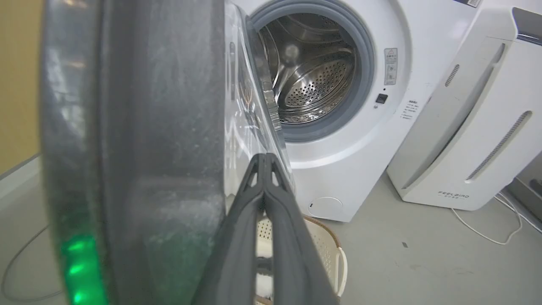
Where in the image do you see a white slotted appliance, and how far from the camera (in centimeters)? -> <466, 127>, 65.8 centimeters
